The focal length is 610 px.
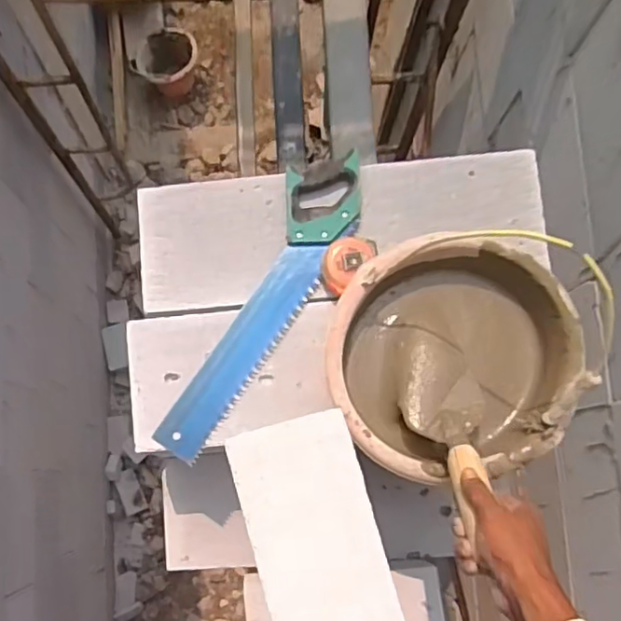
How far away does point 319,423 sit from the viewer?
0.488 meters

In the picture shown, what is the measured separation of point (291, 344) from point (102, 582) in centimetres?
200.5

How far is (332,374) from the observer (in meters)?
0.726

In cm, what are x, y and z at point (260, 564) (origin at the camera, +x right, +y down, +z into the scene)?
(-4.0, 20.1, 46.1)

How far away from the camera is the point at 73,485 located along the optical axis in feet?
6.861

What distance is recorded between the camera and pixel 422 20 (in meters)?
2.245

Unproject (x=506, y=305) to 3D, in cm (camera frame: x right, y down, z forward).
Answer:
(23.6, 0.0, 80.7)

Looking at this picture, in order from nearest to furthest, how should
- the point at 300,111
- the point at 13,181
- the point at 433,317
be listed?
the point at 433,317
the point at 300,111
the point at 13,181

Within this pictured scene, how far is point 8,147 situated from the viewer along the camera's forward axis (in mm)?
1938

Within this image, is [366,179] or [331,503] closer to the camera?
[331,503]

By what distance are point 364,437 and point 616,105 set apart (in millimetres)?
729

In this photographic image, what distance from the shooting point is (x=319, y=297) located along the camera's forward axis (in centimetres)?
95.7

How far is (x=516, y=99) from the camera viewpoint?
1.523 meters

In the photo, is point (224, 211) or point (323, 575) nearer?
point (323, 575)

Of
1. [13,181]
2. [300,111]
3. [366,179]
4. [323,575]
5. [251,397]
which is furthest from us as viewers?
[13,181]

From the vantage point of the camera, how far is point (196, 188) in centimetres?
99.1

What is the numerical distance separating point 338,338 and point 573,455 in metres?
0.723

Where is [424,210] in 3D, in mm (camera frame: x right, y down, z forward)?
(169, -146, 1015)

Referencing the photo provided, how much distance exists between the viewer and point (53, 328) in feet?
7.109

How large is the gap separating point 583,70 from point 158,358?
2.949ft

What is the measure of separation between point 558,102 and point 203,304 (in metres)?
0.823

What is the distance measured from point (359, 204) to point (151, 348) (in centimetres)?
38.8

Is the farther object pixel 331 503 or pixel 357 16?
pixel 357 16
